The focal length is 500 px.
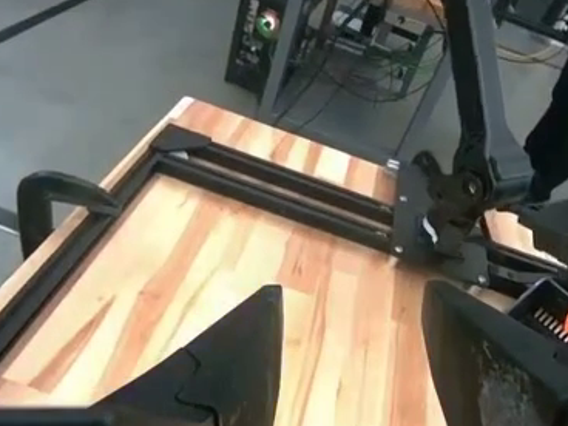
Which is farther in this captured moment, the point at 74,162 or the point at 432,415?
the point at 74,162

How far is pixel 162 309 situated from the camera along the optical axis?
1.574 ft

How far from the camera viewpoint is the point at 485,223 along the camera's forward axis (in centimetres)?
69.3

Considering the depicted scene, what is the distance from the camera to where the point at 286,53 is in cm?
189.1

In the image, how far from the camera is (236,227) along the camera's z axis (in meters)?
0.588

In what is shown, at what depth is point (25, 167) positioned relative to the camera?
1830mm

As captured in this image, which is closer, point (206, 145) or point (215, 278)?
point (215, 278)

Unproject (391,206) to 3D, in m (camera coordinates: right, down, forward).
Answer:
(0.144, -0.009, 0.660)

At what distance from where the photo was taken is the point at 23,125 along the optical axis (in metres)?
2.010

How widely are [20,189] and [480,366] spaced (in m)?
0.534

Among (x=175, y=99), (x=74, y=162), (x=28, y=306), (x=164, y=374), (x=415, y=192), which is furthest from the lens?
(x=175, y=99)

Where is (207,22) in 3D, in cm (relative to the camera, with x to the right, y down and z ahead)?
(-47.8, -120.4, 319.0)

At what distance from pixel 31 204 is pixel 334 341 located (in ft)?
1.105

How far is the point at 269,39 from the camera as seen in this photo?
241.0cm

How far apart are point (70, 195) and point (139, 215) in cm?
7.7

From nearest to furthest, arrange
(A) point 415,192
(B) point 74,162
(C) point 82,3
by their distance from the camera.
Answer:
(A) point 415,192 → (B) point 74,162 → (C) point 82,3

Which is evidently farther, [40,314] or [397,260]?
[397,260]

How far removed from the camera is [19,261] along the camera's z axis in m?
1.511

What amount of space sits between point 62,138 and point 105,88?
442 mm

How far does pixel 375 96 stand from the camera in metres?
2.639

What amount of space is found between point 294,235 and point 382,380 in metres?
0.201

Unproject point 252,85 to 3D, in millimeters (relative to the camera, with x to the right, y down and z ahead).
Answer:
(-161, -663, 2626)

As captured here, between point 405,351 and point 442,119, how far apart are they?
2.317m
